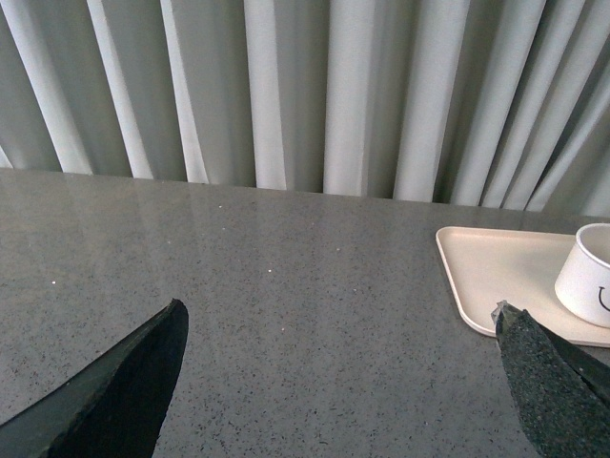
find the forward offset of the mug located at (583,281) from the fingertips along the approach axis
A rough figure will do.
Approximately 10 in.

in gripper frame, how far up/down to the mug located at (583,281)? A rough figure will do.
Down: 7 in.

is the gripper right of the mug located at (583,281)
no

